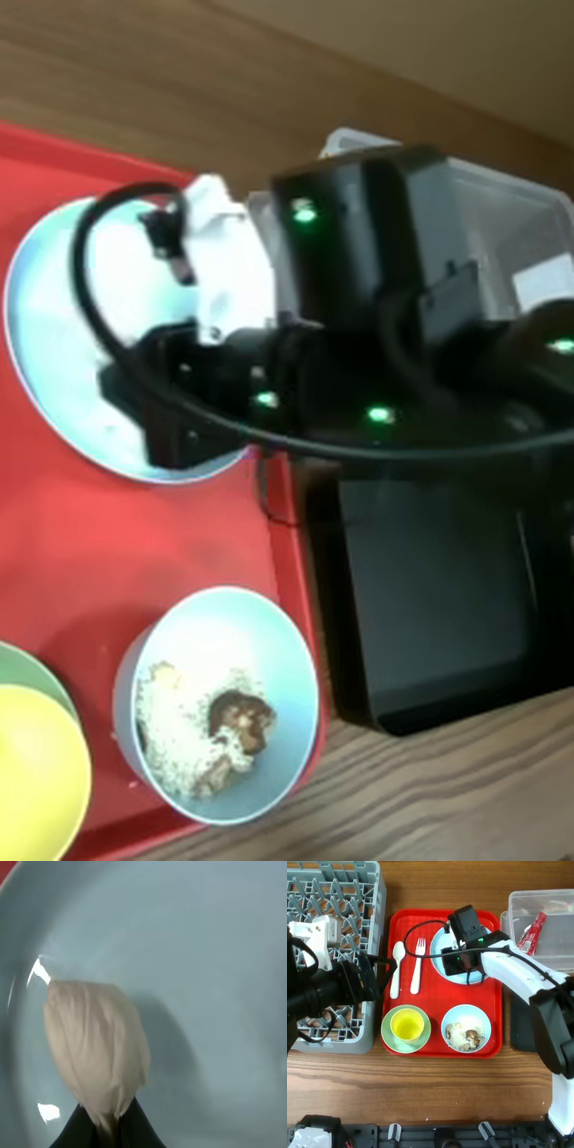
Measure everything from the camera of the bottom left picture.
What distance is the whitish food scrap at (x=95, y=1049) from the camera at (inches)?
Estimated at 3.0 inches.

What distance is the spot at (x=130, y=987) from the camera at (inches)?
Estimated at 4.2 inches.

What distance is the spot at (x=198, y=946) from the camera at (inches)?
Estimated at 4.2 inches.

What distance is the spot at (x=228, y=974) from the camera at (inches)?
Estimated at 4.2 inches.

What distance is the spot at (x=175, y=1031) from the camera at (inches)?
Estimated at 4.3 inches.

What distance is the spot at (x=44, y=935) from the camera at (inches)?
Estimated at 4.0 inches.

